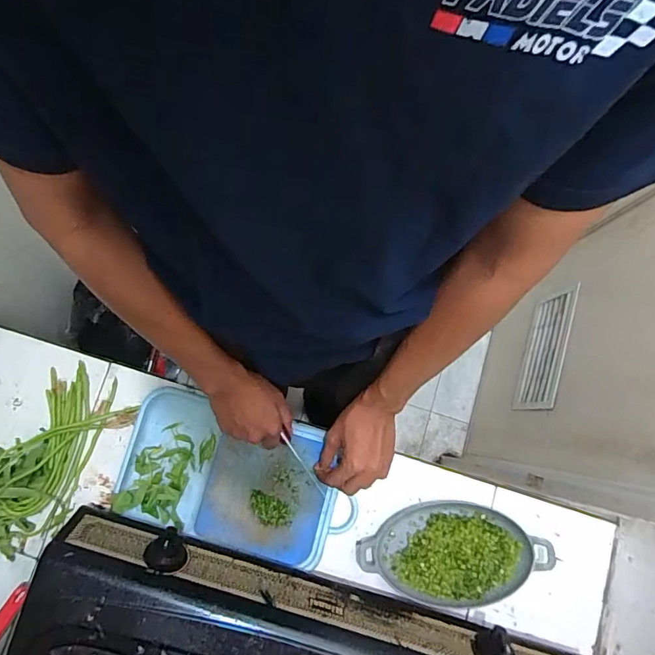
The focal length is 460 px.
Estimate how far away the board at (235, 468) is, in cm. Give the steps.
Endpoints: (143, 399), (351, 528)
Physical span ≈ 34.6 cm
Apparent span = √((351 - 143)² + (528 - 399)²) = 245 px
Distance = focal length × physical span / apparent span = 460 × 34.6 / 245 = 65.0 cm
